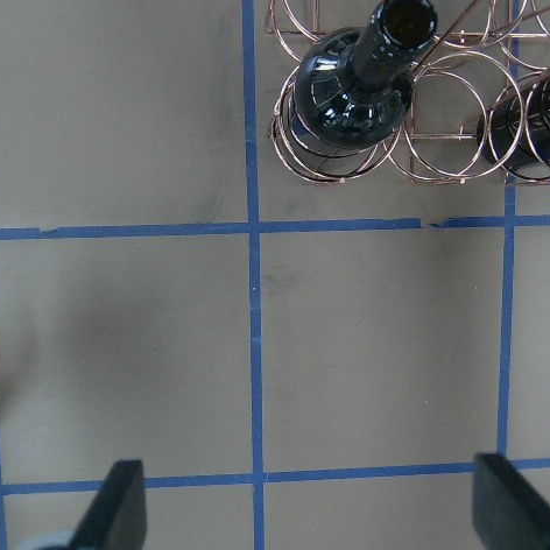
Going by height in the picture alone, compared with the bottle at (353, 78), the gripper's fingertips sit lower.
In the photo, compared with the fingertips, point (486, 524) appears lower.
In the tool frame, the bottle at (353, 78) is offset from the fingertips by 3.4 cm to the right, 14.7 cm up and 13.6 cm forward.
